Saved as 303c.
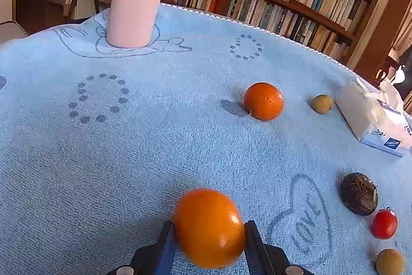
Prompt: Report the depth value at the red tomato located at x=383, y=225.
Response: 16cm

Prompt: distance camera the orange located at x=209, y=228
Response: 10cm

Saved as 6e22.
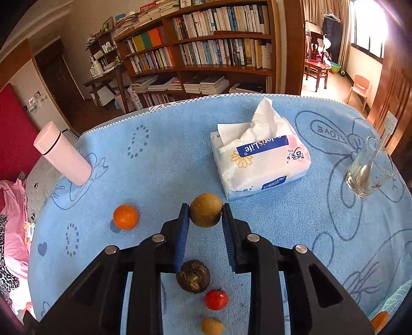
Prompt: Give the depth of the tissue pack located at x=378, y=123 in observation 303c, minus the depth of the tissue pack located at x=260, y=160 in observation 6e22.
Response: 6cm

